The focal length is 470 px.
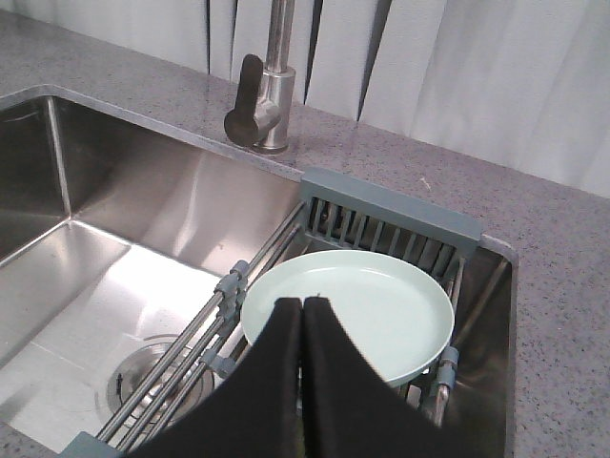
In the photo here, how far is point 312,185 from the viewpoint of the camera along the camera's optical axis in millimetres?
508

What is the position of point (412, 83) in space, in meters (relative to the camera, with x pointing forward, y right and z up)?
(0.592, 0.135, 0.161)

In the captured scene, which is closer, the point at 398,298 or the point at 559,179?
the point at 398,298

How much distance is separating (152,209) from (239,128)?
21.7 centimetres

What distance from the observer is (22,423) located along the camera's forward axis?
1.513 feet

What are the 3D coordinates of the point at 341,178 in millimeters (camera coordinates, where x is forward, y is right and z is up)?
(516, 42, 37)

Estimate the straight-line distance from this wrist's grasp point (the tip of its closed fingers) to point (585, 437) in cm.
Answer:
28.1

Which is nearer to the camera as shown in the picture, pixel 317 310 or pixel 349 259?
pixel 317 310

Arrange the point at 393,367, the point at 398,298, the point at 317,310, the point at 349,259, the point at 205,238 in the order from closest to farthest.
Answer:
the point at 317,310 → the point at 393,367 → the point at 398,298 → the point at 349,259 → the point at 205,238

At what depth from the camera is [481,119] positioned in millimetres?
583

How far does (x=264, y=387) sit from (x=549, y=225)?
0.50 m

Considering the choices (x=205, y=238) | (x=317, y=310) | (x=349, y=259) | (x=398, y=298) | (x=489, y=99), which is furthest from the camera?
(x=205, y=238)

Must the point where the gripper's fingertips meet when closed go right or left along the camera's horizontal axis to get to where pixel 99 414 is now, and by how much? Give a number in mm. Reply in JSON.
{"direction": "left", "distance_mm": 204}

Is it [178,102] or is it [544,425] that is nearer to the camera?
[544,425]

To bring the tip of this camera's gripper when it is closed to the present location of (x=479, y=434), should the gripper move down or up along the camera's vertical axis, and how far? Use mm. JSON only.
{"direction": "down", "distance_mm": 126}

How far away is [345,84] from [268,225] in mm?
216

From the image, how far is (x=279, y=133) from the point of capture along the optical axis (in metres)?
0.53

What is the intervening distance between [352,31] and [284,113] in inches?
6.06

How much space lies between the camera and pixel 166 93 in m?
0.63

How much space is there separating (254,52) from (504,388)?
0.51 metres

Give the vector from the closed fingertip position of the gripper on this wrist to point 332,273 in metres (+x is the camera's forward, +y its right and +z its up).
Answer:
(0.361, 0.029, -0.031)

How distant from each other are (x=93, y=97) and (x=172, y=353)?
0.39 metres

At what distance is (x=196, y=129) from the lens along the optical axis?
56.8 centimetres

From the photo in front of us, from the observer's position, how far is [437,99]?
0.59 meters

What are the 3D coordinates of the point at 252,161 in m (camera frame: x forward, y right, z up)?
(0.541, -0.058, 0.059)

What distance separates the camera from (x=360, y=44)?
591mm

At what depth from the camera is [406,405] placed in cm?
7.3
